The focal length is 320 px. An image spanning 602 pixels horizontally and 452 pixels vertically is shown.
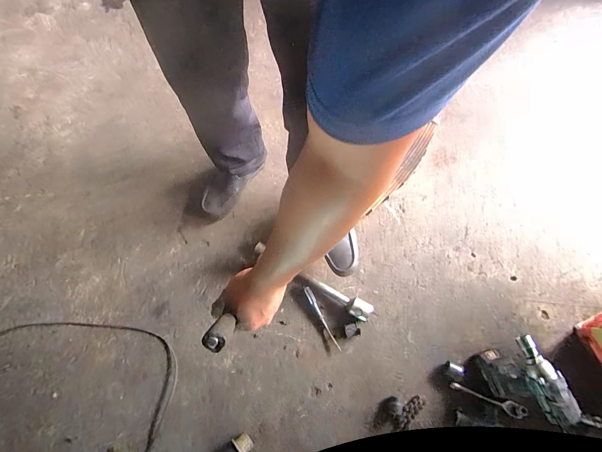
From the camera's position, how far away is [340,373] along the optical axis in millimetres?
929

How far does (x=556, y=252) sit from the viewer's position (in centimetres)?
106.1

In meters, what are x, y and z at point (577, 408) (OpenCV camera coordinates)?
(0.589, 0.388, 0.686)

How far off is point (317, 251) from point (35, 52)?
5.444 ft

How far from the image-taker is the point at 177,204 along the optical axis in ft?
3.635

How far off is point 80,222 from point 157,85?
0.605 m

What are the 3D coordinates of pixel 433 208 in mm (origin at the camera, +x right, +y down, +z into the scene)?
(456, -60, 1111)

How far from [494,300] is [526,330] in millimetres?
120

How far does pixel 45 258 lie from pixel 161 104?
0.677 m

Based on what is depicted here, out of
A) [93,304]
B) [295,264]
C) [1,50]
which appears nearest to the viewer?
[295,264]

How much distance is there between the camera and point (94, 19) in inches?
55.35

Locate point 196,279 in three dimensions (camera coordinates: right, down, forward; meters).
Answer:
(-0.329, 0.169, 1.015)

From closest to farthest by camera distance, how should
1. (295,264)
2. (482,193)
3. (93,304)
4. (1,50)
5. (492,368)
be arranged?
(295,264)
(492,368)
(93,304)
(482,193)
(1,50)

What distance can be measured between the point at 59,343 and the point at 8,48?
4.046 ft

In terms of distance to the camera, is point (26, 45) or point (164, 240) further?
point (26, 45)

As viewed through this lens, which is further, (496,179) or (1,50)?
(1,50)

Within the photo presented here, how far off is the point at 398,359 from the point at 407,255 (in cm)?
32.0

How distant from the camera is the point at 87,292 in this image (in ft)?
3.311

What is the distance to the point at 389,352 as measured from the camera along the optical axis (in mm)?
952

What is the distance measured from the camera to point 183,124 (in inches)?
47.65

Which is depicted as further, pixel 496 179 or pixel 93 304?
pixel 496 179

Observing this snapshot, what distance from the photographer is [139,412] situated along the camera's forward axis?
35.62 inches

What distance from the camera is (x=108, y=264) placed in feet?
3.385
